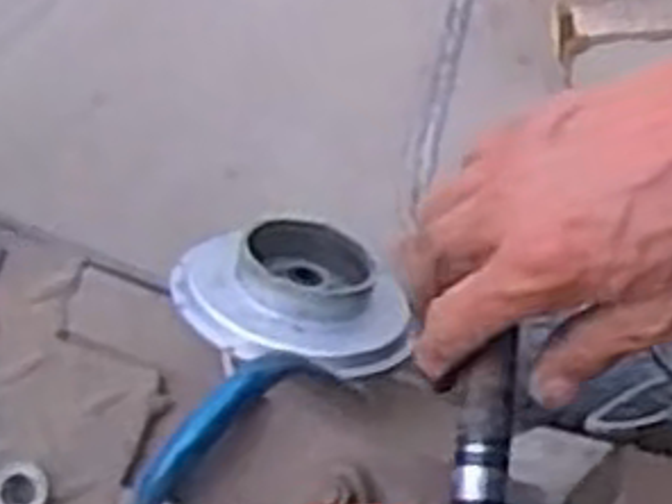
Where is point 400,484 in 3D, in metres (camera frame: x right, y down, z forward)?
(0.031, 0.112, 0.722)

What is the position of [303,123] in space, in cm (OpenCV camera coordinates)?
(-3.2, -13.2, 156.6)

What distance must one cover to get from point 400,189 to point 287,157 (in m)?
0.121

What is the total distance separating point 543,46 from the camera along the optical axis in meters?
1.521

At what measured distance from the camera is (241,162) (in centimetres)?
156.6

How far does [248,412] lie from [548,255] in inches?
10.90

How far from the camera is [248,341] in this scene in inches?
52.27

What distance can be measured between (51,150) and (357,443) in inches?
35.55

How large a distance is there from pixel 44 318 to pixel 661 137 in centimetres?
38.1

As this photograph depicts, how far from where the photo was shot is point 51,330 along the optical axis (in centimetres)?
75.1

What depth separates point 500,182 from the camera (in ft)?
1.610

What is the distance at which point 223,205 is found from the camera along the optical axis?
1571mm

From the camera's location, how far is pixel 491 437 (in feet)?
1.715

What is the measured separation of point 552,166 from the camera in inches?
18.89

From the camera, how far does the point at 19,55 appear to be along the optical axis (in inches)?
61.29

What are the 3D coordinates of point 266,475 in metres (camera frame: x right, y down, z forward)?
(-0.031, 0.104, 0.710)
